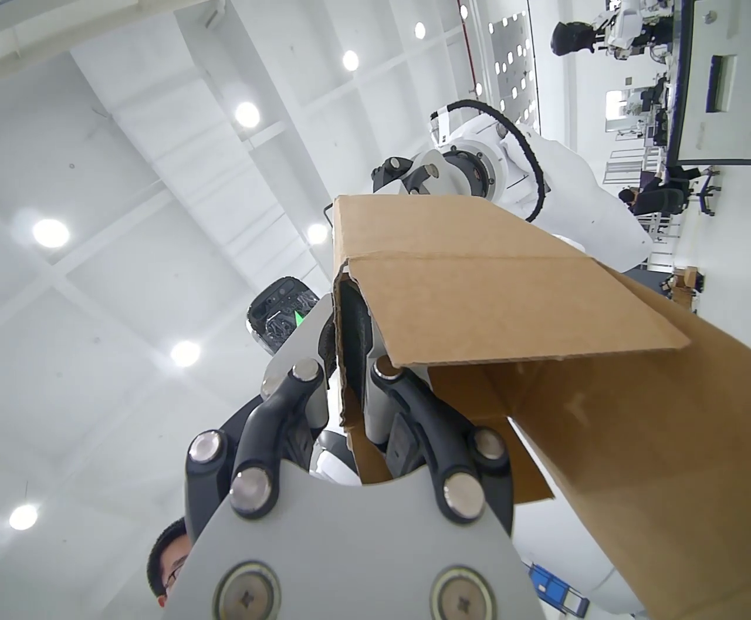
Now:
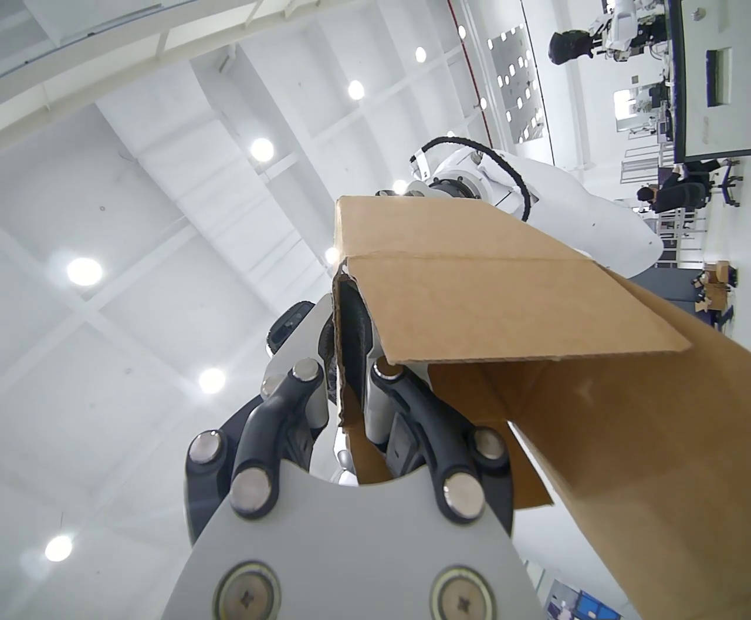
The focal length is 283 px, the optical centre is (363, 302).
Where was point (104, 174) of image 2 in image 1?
[75, 129]
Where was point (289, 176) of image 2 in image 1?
[275, 145]
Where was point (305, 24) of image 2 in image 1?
out of view
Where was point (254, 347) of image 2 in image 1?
[232, 321]
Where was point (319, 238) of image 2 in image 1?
[303, 214]
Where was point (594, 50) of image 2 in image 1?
[595, 45]
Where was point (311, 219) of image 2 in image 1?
[296, 193]
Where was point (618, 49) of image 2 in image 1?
[620, 47]
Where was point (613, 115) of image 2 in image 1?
[603, 115]
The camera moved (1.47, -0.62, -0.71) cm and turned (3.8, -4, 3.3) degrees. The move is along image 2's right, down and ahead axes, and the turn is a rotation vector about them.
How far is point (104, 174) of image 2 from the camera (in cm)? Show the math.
Same point in image 1: (75, 129)
Lens distortion: too large to triangulate
Depth by eye ≈ 248.7 cm
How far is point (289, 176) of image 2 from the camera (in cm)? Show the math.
Same point in image 1: (275, 145)
Lens distortion: small
Corrected for the turn = (275, 145) rotated by (-3.8, 4, -3.3) degrees = (291, 176)
Shift in x = 291 - 289 = 2 px, too small to triangulate
Depth by eye ≈ 370.1 cm
